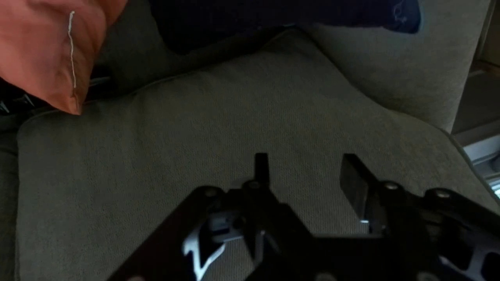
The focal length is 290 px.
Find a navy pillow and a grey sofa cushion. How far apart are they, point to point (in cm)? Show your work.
Navy pillow: at (195, 22), depth ≈ 45.3 cm
Grey sofa cushion: at (115, 161), depth ≈ 44.7 cm
Offset in the image plane ≈ 25.3 cm
Depth offset = 45.3 − 44.7 = 0.6 cm
Straight-line distance = √(offset in the image plane² + depth offset²) = √(25.3² + 0.6²) = 25.3 cm
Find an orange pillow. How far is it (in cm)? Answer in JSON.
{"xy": [52, 29], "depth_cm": 37.0}
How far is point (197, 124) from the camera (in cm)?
46.0
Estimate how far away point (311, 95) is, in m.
0.48
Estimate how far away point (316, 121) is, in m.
0.45
